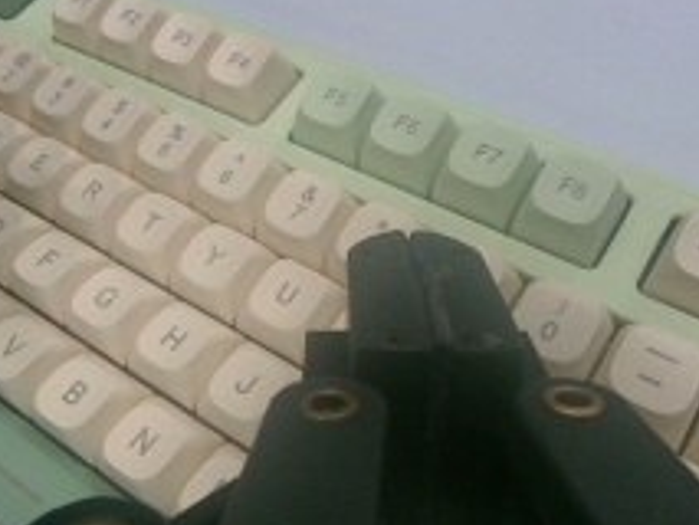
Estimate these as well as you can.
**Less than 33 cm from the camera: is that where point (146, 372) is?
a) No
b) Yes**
b

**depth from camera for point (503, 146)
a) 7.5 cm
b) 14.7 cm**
b

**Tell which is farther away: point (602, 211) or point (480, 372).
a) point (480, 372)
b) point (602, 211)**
b

